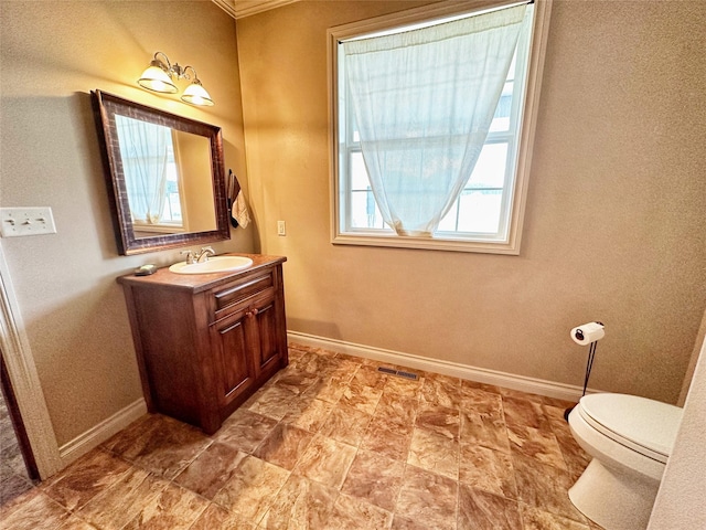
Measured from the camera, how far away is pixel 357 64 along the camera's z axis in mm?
1789

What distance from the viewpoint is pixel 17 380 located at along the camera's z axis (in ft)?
3.83

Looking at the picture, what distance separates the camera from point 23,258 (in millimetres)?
1154

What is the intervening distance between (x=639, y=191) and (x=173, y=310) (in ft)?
8.06

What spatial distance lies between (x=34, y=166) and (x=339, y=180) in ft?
4.92

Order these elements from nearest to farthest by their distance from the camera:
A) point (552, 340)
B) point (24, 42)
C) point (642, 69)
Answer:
point (24, 42) < point (642, 69) < point (552, 340)

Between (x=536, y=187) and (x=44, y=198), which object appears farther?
(x=536, y=187)

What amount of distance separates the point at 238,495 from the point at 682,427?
1527 mm

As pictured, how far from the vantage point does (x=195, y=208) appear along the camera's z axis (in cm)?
187

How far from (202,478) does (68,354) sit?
86 centimetres

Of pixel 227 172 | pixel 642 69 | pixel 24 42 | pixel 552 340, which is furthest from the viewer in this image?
pixel 227 172

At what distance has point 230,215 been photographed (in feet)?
6.95

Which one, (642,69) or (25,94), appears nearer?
(25,94)

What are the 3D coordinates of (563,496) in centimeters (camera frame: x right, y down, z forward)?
(91, 100, 120)

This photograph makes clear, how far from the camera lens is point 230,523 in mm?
1094

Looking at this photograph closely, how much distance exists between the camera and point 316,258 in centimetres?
222

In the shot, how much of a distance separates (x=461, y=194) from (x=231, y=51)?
196cm

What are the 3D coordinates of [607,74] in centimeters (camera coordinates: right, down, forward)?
(128, -95, 140)

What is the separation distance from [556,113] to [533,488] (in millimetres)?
1848

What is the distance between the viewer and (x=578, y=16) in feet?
4.56

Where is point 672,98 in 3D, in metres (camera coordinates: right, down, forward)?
(1.52, -0.79, 1.32)

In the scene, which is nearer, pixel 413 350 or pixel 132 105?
pixel 132 105

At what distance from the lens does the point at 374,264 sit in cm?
206
